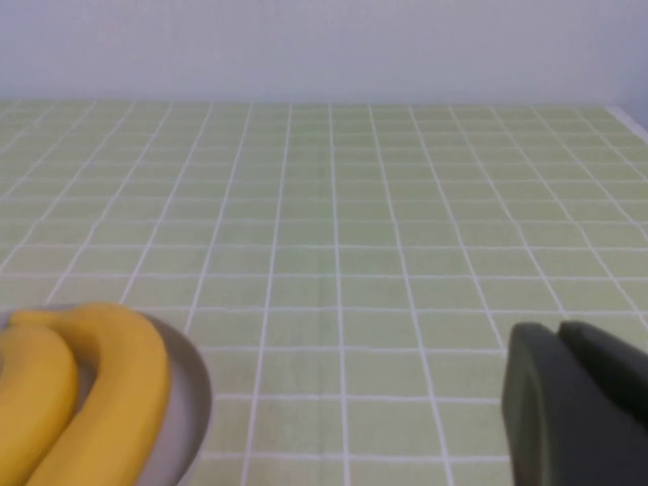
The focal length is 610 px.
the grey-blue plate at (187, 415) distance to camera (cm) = 32.3
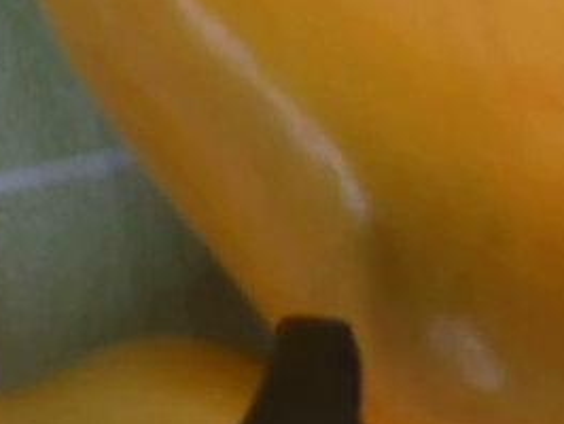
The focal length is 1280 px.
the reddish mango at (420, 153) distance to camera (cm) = 14.0
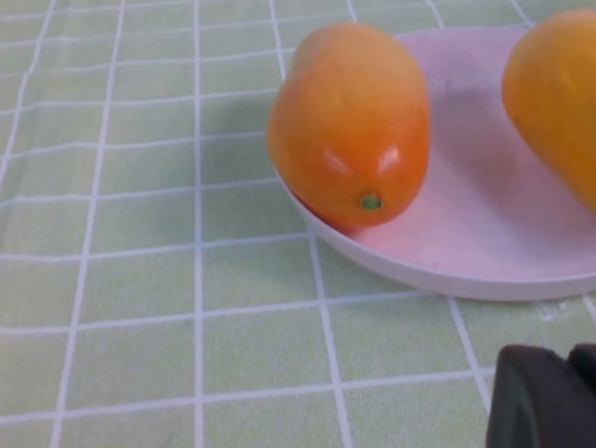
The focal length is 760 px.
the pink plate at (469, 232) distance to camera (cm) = 31.6
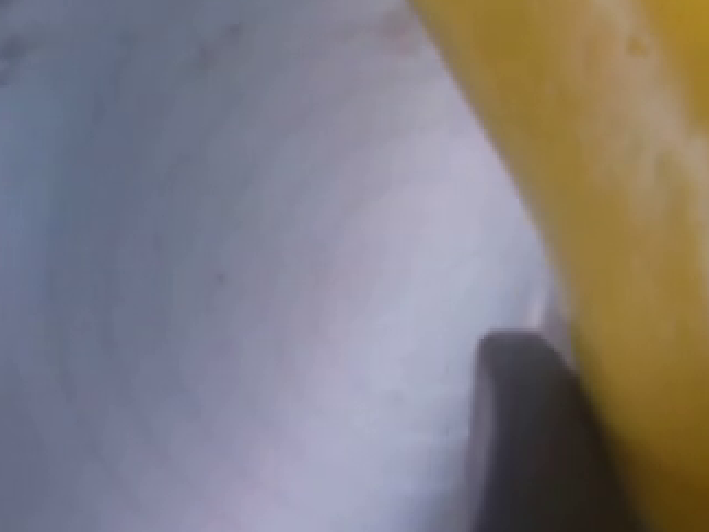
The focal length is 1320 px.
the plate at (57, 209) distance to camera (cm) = 18.2
